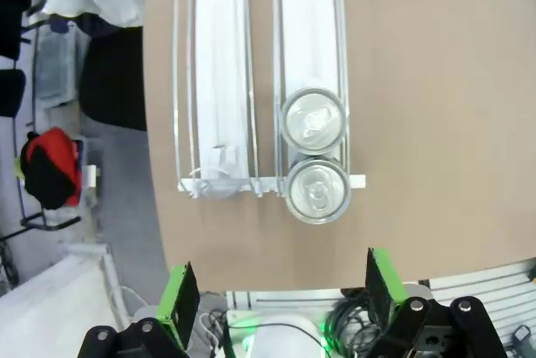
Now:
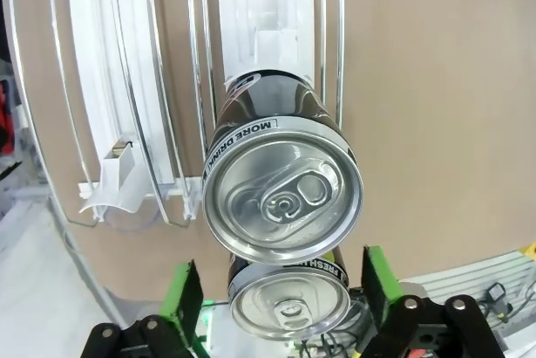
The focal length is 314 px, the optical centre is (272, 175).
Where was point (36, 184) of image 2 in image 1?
[92, 242]
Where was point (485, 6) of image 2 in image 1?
[447, 61]
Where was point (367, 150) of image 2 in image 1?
[377, 162]
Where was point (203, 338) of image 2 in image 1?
out of view
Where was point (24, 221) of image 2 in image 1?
[75, 272]
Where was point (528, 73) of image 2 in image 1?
[491, 103]
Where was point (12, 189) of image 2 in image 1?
[67, 243]
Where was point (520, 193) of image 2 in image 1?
[508, 202]
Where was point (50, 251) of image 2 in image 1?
[95, 305]
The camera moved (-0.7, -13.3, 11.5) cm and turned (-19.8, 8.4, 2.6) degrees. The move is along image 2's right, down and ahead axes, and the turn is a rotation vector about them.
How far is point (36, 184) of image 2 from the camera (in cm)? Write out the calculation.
Match in image 1: (92, 242)
Lens distortion: too large to triangulate
Depth ≈ 126.7 cm
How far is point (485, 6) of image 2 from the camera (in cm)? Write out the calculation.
Match in image 1: (447, 61)
Lens distortion: too large to triangulate
Depth ≈ 19.5 cm
